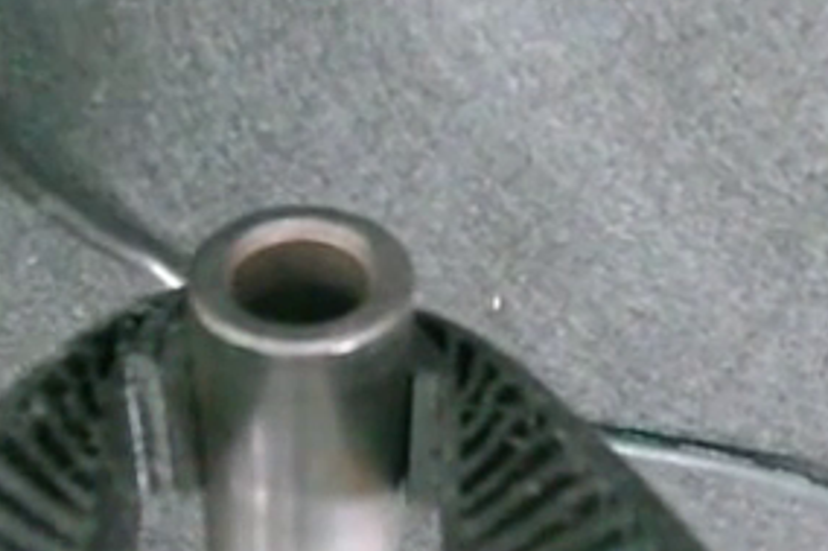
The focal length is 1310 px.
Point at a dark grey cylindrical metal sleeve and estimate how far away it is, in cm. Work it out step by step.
Pixel: (298, 292)
Endpoints: (196, 419), (409, 419)
Apparent span = 409 - 196 = 213 px
Physical span ≈ 2.0 cm
Depth = focal length * physical span / apparent span = 1310 * 2.0 / 213 = 12.3 cm
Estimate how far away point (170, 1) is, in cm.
15.8
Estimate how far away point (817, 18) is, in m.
0.157
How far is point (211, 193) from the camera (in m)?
0.171
